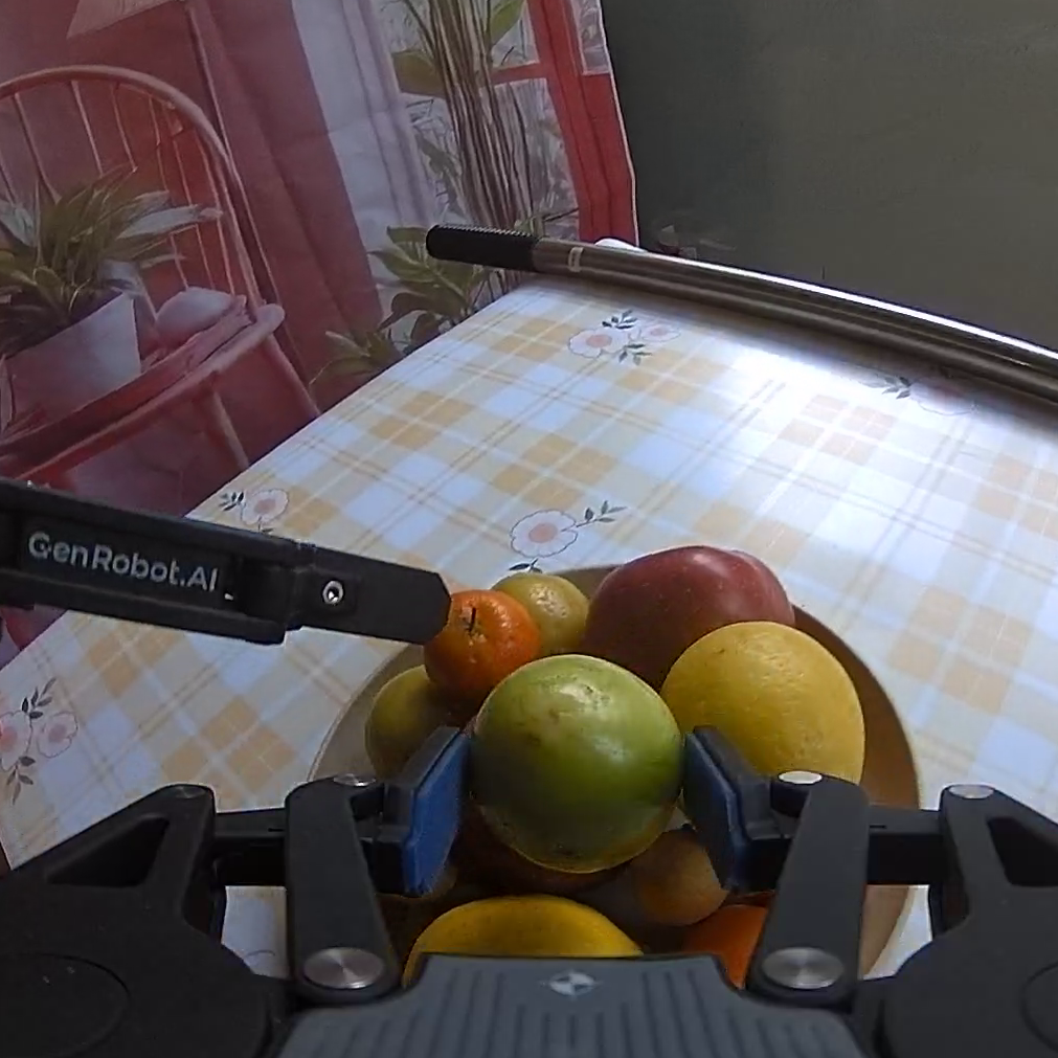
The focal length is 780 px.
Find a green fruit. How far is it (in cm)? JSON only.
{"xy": [573, 741], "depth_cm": 12.5}
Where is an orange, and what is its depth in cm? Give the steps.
Pixel: (492, 637)
Edge pixels: (429, 678), (522, 604)
Size in the image = sqrt((522 - 429)^2 + (678 - 604)^2) = 119 px
Actual size: about 3.6 cm
Depth = focal length * actual size / size in the image = 780 * 3.6 / 119 = 23.6 cm
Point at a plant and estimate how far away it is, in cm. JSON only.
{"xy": [67, 250], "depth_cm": 58.5}
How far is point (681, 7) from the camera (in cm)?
126.3
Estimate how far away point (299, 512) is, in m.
0.405
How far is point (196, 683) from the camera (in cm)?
32.6
